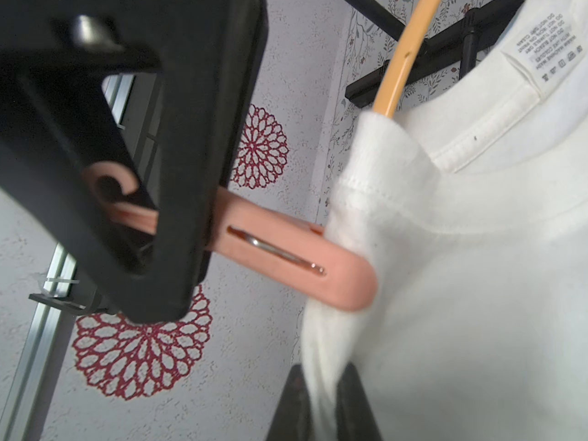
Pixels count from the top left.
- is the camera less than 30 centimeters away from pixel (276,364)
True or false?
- false
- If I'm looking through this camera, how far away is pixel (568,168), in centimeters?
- 9.4 centimeters
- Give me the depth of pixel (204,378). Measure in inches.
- 23.6 inches
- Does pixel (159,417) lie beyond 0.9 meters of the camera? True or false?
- false
